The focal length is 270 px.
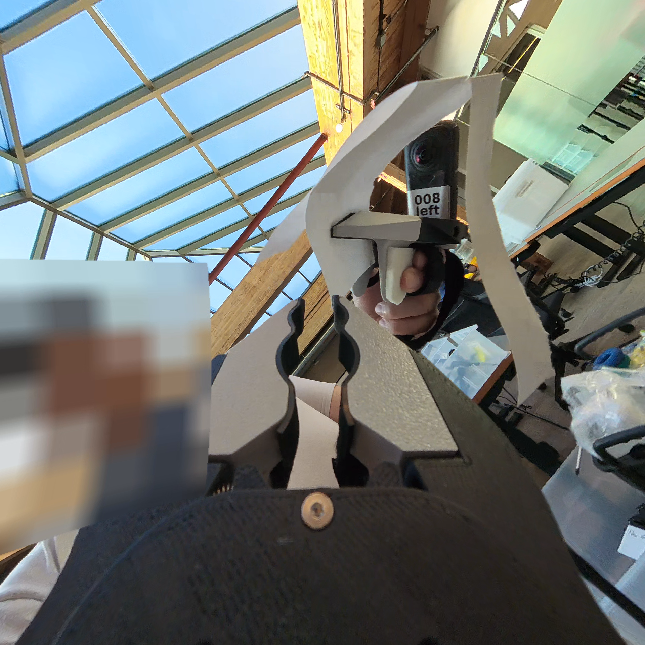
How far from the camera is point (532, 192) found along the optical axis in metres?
2.31

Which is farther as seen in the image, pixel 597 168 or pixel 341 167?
pixel 597 168

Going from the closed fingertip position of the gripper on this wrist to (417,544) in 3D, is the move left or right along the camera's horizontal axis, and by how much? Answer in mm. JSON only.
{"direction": "right", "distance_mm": 18}

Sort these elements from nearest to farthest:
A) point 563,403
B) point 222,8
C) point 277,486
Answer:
point 277,486 < point 563,403 < point 222,8

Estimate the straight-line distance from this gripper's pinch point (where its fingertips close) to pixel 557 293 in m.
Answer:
2.25

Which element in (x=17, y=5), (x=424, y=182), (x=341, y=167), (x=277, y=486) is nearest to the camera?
(x=341, y=167)

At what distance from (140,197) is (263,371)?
6.00 meters

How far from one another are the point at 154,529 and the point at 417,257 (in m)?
0.19

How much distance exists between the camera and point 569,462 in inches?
43.50

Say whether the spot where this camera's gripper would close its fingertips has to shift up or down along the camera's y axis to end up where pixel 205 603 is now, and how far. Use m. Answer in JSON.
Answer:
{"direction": "down", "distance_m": 0.055}

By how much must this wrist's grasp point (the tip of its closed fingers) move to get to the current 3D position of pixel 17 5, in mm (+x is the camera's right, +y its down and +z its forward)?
(-2677, -2778, 2227)

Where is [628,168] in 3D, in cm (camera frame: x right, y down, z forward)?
(160.0, -80.3, 141.4)

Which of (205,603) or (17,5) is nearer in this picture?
(205,603)

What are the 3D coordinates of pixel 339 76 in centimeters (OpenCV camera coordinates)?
(20.6, -293.4, 322.7)

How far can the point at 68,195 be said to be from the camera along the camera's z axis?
4.19 m

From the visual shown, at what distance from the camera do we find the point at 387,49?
11.770 ft

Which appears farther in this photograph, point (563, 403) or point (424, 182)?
point (563, 403)

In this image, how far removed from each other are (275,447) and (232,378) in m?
0.03

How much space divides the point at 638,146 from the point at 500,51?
300.9 cm

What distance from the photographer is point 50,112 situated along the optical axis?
124.05 inches

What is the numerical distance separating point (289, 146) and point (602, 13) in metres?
3.81

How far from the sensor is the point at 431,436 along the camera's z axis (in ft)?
0.22

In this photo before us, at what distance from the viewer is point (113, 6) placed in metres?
2.59

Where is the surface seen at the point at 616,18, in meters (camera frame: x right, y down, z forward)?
(2.700, -2.789, 2.481)

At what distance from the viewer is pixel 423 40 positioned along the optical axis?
11.789ft

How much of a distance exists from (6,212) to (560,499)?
20.665 feet

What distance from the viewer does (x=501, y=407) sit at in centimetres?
227.3
